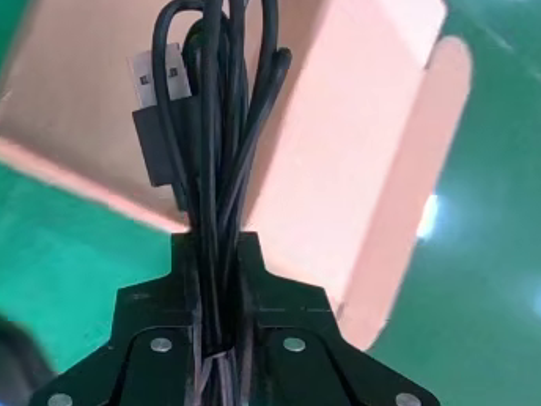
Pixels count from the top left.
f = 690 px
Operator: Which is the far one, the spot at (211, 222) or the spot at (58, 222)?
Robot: The spot at (58, 222)
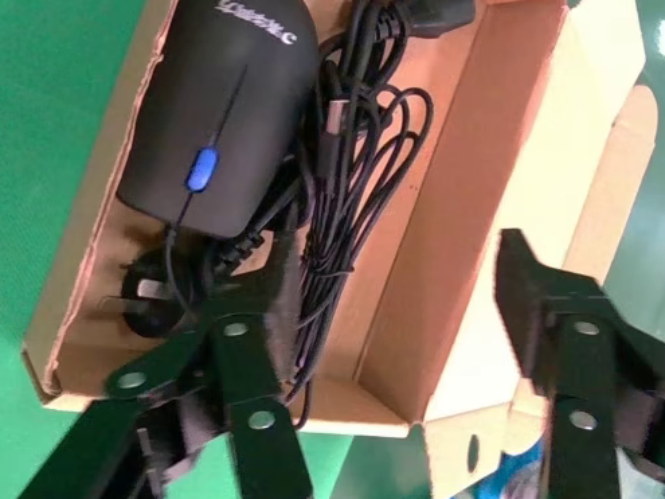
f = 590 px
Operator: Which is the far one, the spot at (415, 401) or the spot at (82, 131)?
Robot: The spot at (415, 401)
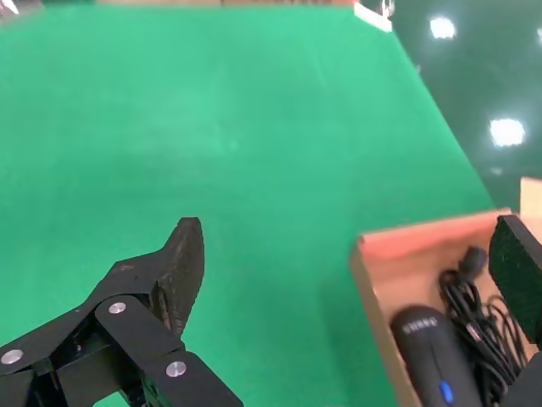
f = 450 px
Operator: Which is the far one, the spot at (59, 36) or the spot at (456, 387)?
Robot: The spot at (59, 36)
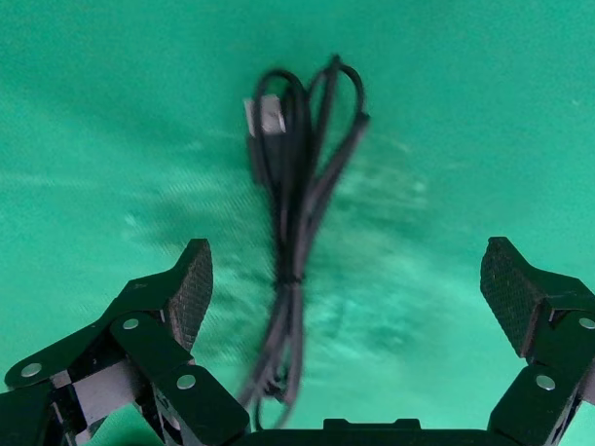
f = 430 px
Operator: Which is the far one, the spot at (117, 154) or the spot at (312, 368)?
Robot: The spot at (312, 368)
